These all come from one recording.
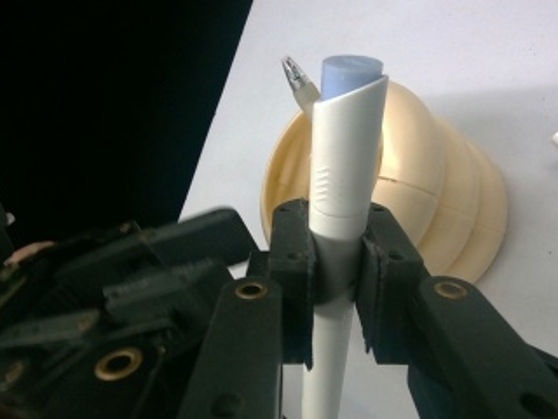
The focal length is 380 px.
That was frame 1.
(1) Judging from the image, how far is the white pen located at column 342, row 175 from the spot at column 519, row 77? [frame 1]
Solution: 0.191 m
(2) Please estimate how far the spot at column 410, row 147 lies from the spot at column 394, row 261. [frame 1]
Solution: 0.080 m
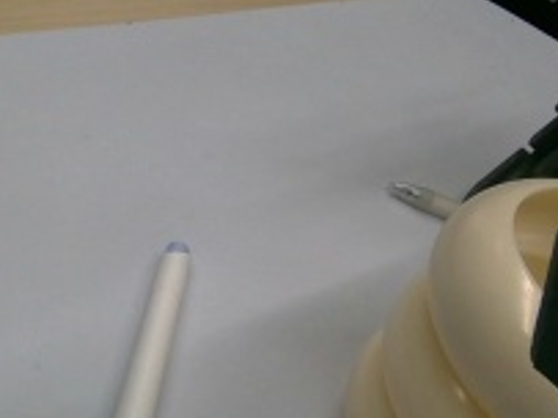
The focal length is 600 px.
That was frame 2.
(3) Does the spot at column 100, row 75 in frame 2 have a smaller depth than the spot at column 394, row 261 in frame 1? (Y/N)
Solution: N
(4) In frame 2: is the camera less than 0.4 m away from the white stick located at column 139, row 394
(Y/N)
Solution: Y
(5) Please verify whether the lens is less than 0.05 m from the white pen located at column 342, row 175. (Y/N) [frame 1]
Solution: N
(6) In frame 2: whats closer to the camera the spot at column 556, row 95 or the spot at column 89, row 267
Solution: The spot at column 89, row 267
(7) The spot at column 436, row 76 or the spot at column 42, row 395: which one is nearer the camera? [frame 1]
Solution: The spot at column 42, row 395
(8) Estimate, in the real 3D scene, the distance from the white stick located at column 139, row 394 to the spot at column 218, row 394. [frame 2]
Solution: 0.031 m
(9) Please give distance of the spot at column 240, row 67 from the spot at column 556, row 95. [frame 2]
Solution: 0.264 m
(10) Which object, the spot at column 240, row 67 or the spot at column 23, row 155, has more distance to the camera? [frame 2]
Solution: The spot at column 240, row 67
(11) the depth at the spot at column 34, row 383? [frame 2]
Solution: 0.194 m
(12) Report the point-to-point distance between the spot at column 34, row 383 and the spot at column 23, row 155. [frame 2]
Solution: 0.126 m
